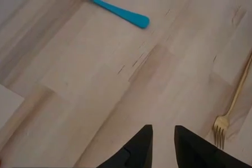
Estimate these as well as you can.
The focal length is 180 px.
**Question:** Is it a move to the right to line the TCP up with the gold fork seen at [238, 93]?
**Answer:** Yep.

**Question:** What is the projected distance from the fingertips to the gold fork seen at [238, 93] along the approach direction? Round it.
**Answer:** Looks like 7 inches.

